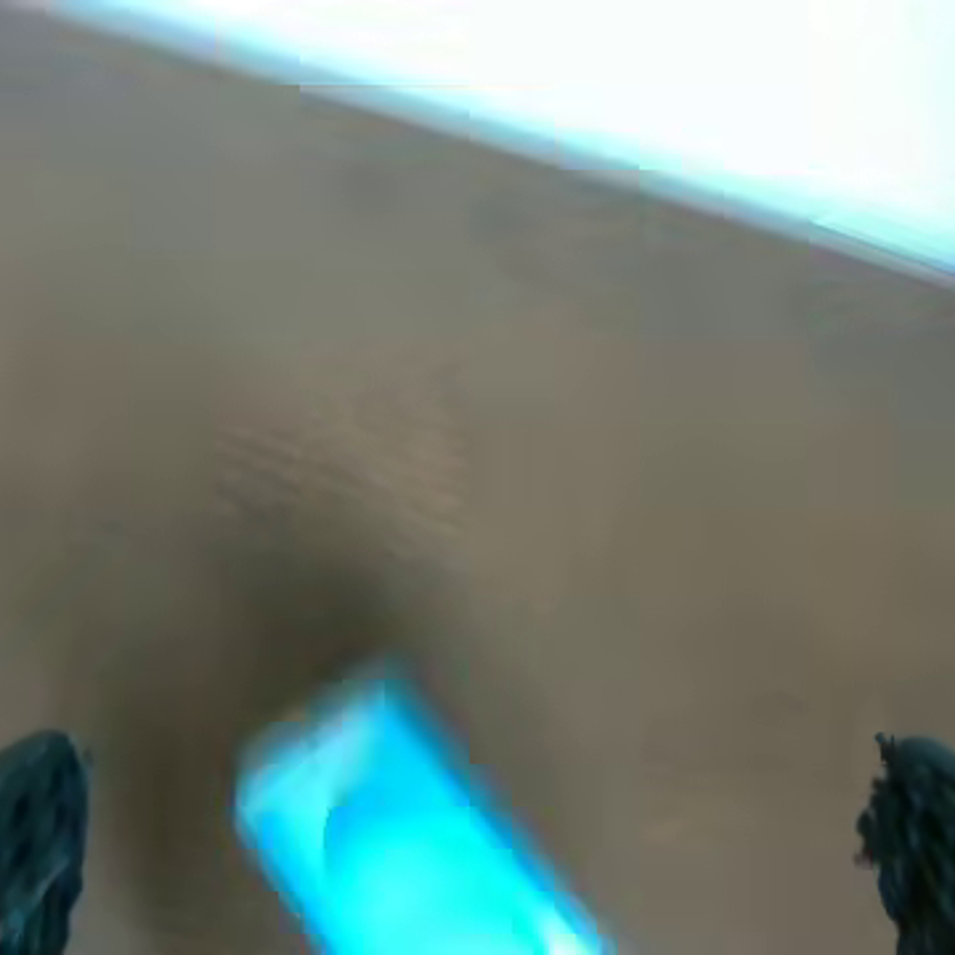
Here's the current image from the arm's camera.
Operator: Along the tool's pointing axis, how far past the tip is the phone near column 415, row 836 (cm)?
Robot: 14.1 centimeters more.
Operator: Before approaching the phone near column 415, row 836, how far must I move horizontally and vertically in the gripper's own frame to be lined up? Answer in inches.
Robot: To center the phone near column 415, row 836 on the tool axis, the gripper moves 0.8 inches to the left and 6.6 inches down.
